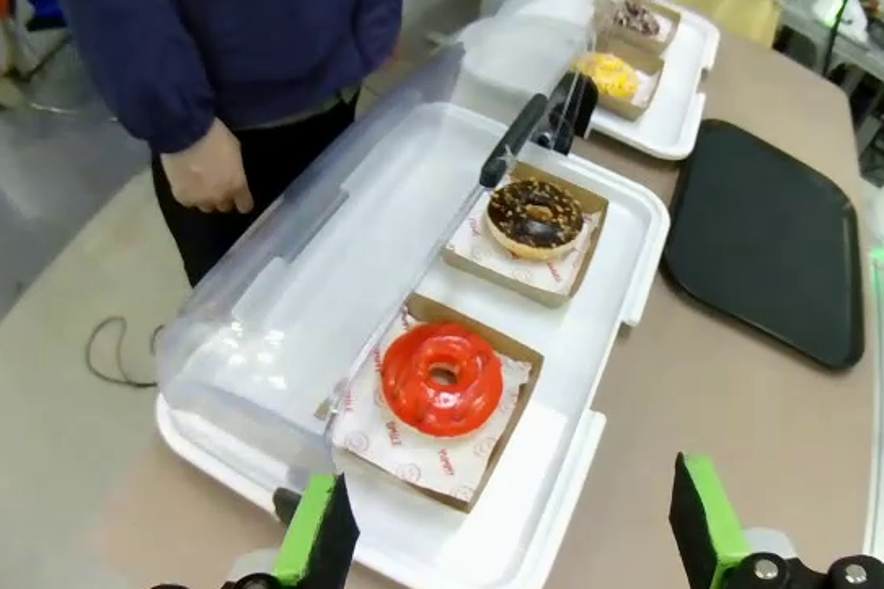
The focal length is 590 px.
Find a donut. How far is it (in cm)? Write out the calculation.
Position in the image: (439, 372)
Edges: (382, 380), (501, 380)
Size in pixels = 501 - 382 = 119 px
True size ≈ 8.9 cm
Depth = focal length × true size / size in pixels = 590 × 8.9 / 119 = 44.1 cm
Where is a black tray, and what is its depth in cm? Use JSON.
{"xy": [762, 247], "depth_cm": 63.0}
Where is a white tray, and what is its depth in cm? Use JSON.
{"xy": [483, 562], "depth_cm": 38.8}
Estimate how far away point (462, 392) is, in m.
0.425
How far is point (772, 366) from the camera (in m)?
0.534
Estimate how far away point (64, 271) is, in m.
1.446
